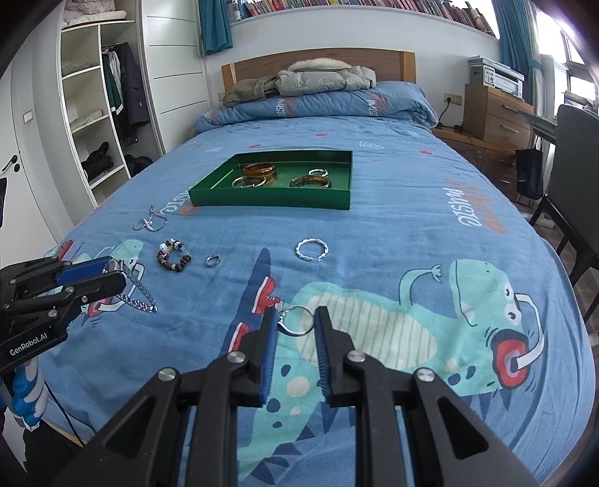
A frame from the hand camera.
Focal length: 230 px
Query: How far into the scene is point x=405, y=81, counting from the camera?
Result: Point x=405, y=81 sits about 120.7 cm away.
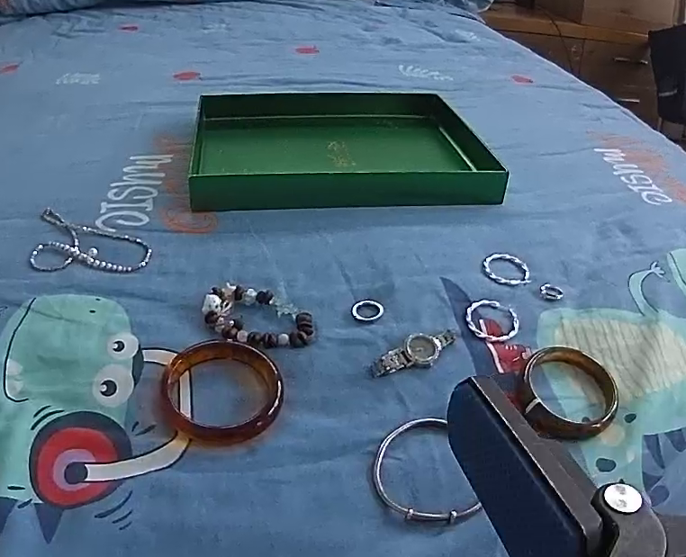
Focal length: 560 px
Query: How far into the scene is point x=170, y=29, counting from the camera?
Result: Point x=170, y=29 sits about 104.0 cm away.
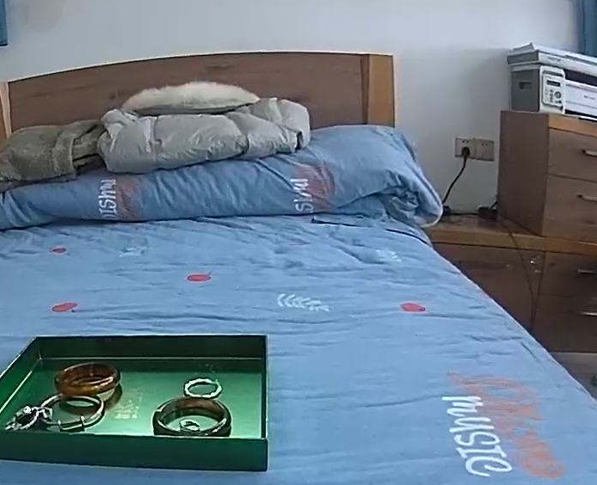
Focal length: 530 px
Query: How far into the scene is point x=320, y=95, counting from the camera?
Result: Point x=320, y=95 sits about 188.0 cm away.
